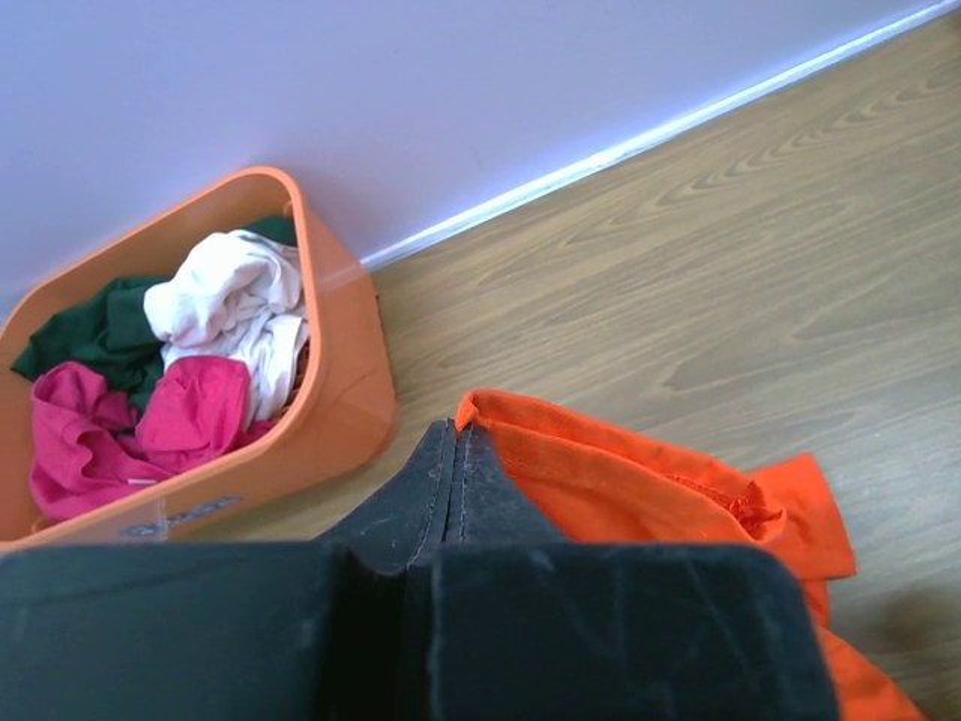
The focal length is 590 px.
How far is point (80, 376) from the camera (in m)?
0.605
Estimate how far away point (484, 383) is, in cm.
56.1
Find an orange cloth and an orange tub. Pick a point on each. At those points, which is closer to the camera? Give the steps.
Orange cloth: at (611, 484), depth ≈ 16.7 cm
Orange tub: at (338, 424), depth ≈ 47.7 cm
Comparison: 16.7 < 47.7
Closer: orange cloth
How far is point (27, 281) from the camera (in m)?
0.604
